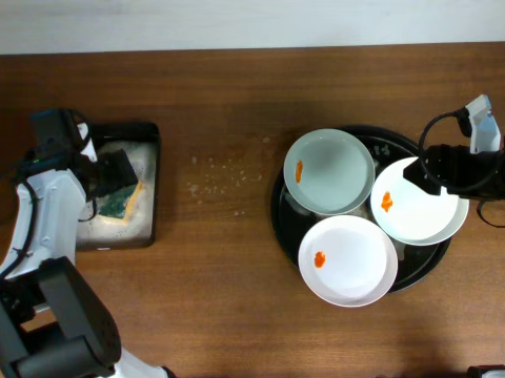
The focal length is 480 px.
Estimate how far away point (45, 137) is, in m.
0.666
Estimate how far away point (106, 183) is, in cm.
79.5
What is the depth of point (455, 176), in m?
0.613
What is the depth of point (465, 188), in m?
0.620
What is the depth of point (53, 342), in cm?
46.1
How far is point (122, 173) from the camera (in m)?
0.821
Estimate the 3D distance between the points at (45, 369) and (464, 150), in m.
0.529
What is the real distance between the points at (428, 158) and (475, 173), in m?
0.066
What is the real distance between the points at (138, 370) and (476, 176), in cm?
49.5
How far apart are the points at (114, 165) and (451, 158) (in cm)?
53.8
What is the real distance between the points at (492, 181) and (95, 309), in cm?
47.6
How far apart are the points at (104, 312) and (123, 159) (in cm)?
38.7
